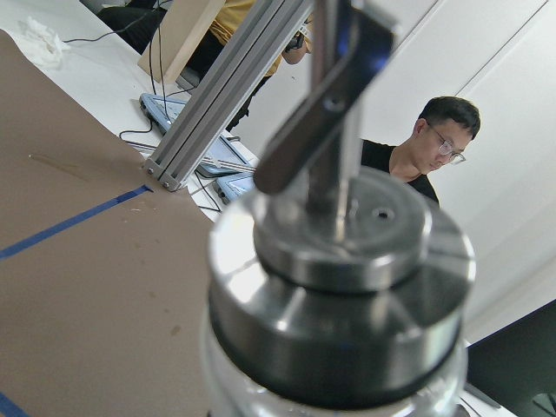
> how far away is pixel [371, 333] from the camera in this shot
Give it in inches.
From the viewpoint of this photo, pixel [371, 333] is 4.9 inches away.
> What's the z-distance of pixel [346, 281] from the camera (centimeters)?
From the viewpoint of this photo, pixel [346, 281] is 12.7 centimeters away.
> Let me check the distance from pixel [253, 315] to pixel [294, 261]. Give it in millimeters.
Straight-line distance, pixel [253, 315] to pixel [294, 261]: 22 millimeters.
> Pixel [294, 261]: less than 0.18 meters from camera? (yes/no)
yes
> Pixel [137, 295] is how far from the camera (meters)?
The camera sees pixel [137, 295] at a depth of 0.449 meters.
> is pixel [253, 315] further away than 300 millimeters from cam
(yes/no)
no
